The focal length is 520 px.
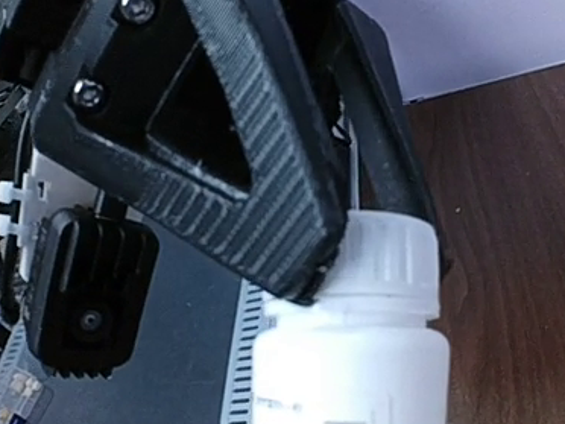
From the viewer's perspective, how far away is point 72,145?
0.099m

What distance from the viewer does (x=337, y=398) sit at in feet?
0.215

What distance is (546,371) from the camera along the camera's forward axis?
0.341 meters

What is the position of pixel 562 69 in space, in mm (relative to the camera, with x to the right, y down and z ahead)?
(348, -176, 559)

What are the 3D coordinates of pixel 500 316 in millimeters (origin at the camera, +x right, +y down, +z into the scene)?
(176, 88, 390)

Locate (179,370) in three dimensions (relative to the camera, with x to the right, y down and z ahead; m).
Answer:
(-0.103, 0.157, 0.491)

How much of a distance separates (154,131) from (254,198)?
0.041m

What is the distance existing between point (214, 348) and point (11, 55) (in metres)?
0.418

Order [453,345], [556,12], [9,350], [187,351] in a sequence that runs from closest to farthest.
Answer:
[453,345]
[187,351]
[556,12]
[9,350]

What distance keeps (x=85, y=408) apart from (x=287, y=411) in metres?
0.518

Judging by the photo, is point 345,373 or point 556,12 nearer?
point 345,373

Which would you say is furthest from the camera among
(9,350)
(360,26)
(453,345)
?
(9,350)

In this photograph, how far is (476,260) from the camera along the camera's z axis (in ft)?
1.436

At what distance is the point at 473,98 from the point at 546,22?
0.159 meters

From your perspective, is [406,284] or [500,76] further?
[500,76]

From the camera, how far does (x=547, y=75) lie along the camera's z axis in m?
0.565

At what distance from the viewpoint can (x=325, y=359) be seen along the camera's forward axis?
0.221 feet

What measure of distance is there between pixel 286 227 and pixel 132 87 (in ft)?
0.169

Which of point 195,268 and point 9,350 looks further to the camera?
point 9,350

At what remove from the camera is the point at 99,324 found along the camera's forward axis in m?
0.157

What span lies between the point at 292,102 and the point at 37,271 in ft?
0.357

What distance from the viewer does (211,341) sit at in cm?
50.2

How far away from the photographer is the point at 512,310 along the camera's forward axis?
38.9 centimetres
